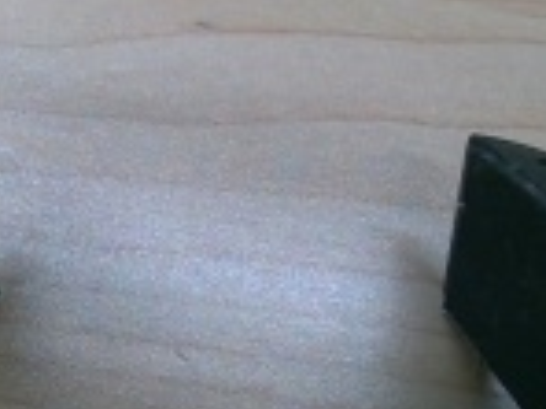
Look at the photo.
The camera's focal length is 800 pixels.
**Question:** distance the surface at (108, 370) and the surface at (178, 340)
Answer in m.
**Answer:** 0.010 metres.

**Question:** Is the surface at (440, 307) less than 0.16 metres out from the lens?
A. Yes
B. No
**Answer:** A. Yes

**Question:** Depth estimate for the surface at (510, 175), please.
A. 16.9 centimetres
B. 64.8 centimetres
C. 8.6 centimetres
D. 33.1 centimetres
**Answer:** C. 8.6 centimetres

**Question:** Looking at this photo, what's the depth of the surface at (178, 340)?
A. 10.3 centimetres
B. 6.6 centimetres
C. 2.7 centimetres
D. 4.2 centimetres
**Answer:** A. 10.3 centimetres

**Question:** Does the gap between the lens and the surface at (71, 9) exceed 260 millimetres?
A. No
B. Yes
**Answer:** A. No

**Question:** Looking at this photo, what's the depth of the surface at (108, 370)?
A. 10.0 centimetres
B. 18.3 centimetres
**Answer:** A. 10.0 centimetres

